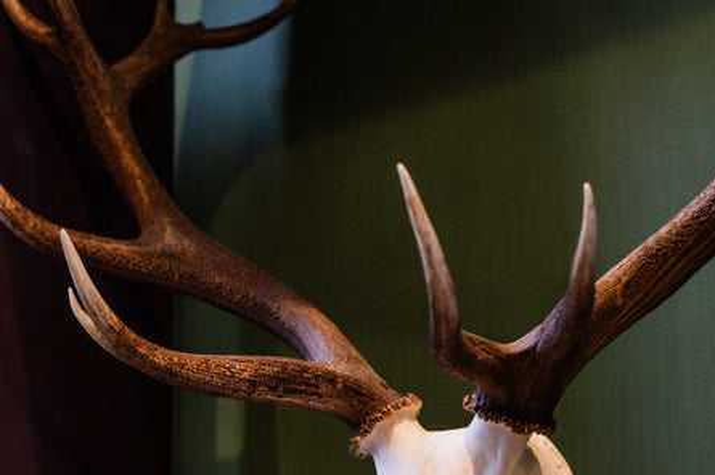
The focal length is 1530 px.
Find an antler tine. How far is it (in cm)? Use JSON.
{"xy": [220, 368], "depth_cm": 130.8}
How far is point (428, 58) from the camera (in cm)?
170.9
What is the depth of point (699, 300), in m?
1.503
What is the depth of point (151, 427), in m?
1.811
